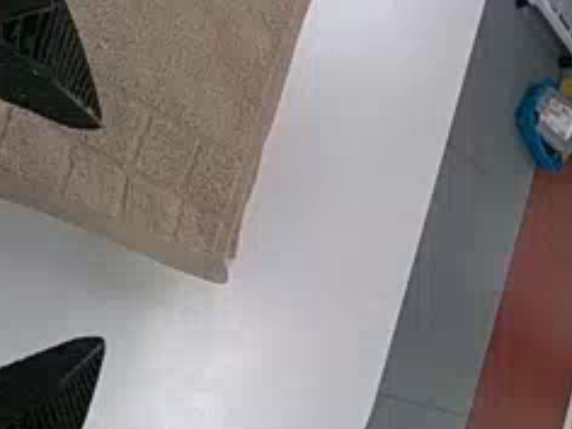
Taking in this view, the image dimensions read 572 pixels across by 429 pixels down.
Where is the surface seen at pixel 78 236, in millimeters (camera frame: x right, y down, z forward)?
(-95, 10, 242)

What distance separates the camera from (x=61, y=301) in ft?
0.776

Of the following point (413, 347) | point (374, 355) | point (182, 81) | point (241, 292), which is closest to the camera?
point (182, 81)

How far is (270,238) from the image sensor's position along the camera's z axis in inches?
12.31

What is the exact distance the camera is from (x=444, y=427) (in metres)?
1.780

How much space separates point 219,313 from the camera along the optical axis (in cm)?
29.0

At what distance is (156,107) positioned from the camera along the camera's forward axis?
0.255 metres

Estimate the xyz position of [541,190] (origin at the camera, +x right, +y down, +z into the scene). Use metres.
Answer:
(1.030, -0.097, 2.092)

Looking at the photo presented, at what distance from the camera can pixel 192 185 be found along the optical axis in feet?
0.876

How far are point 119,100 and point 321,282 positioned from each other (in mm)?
166

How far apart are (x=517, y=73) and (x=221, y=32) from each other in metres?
1.913

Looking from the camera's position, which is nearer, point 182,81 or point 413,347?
point 182,81

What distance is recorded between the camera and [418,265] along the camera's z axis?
1.631 meters

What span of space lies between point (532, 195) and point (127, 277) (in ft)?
6.819

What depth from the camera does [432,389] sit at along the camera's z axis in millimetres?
1720

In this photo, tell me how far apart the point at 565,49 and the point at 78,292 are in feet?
7.780

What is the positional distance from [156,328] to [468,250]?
1689mm

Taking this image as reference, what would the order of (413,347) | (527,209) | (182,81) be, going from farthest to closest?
1. (527,209)
2. (413,347)
3. (182,81)

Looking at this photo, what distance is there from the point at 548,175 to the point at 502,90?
48.3 centimetres

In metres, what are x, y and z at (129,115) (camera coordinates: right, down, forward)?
(-0.072, -0.046, 0.247)

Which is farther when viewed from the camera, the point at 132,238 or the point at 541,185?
the point at 541,185

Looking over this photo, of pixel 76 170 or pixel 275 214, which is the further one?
pixel 275 214

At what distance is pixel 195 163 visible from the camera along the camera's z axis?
26.8 cm
